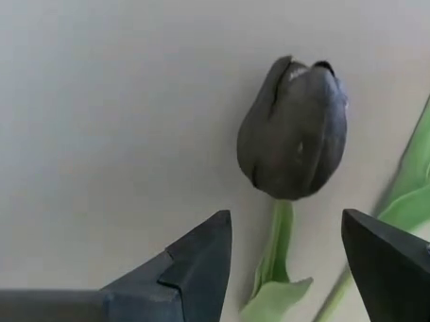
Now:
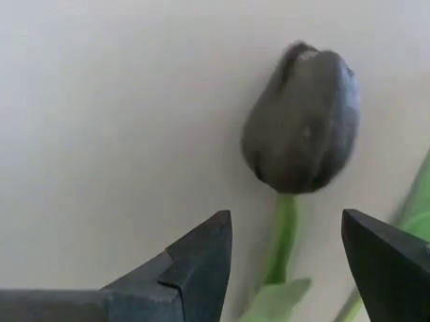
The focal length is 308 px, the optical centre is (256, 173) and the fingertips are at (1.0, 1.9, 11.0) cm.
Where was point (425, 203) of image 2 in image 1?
[410, 181]
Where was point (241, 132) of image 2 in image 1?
[237, 137]
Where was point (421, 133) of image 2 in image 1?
[406, 115]
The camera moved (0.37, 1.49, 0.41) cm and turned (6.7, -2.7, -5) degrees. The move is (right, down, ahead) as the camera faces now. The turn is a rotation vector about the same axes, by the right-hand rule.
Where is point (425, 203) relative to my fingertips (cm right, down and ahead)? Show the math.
Same point in image 1: (410, 181)
Lens distortion: small
Without the rotation = (410, 181) rotated by (-6.7, 2.7, 5) degrees = (428, 233)
Disparity in y = 233 - 203 = 30 px
Pixels from centre = 233 - 173 = 60 px
Depth = (focal length · move down - pixels from centre · move ahead) / disparity = (308 · 1.49 - 60 · 0.41) / 30 = (458.92 - 24.6) / 30 = 434.32 / 30 = 14.5 cm
Right of the camera = (x - centre x) · depth / focal length = (425 - 256) · 14.5 / 308 = 8.0 cm
Down from the camera = (y - centre y) · depth / focal length = (203 - 173) · 14.5 / 308 = 1.4 cm
Offset = (right, down, depth) - fingertips = (8.0, 1.4, 14.5) - (1.0, 1.9, 11.0) = (7.0, -0.5, 3.5) cm
Between the fingers? no
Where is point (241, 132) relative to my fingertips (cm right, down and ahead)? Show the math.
Same point in image 1: (237, 137)
Lens distortion: small
Without the rotation = (237, 137) rotated by (-6.7, 2.7, 5) degrees = (253, 172)
Disparity in y = 172 - 132 = 40 px
Pixels from centre = 172 - 173 = -1 px
Depth = (focal length · move down - pixels from centre · move ahead) / disparity = (308 · 1.49 - (-1) · 0.41) / 40 = (458.92 - (-0.41)) / 40 = 459.33 / 40 = 11.5 cm
Right of the camera = (x - centre x) · depth / focal length = (241 - 256) · 11.5 / 308 = -0.6 cm
Down from the camera = (y - centre y) · depth / focal length = (132 - 173) · 11.5 / 308 = -1.5 cm
Offset = (right, down, depth) - fingertips = (-0.6, -1.5, 11.5) - (1.0, 1.9, 11.0) = (-1.6, -3.4, 0.5) cm
Between the fingers? no
